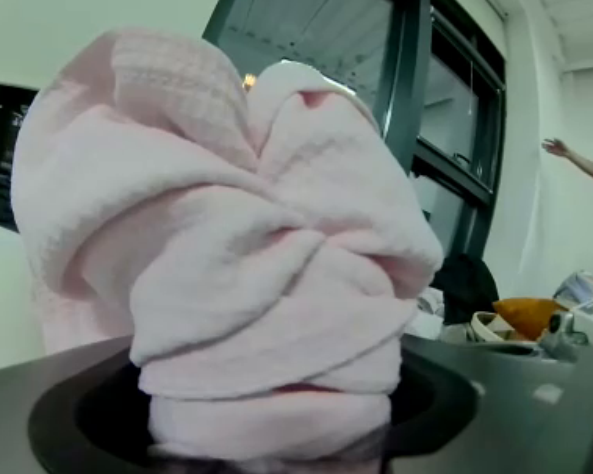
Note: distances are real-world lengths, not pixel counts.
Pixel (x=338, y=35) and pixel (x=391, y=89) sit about 219.9 cm from each other.
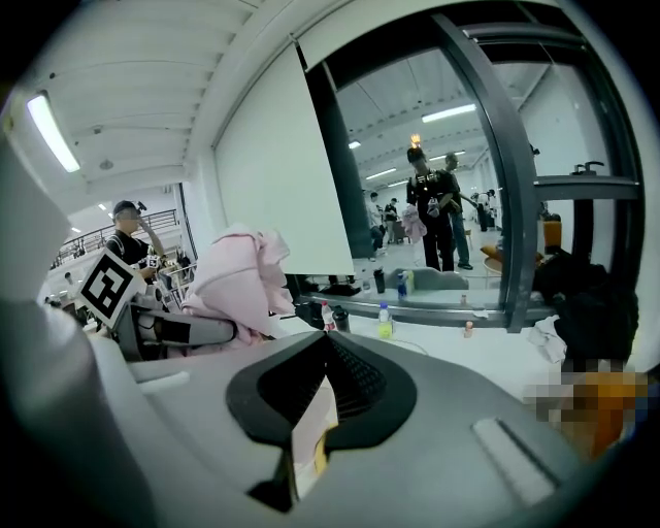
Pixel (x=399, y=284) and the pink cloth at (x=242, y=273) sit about 112.7 cm from each other.
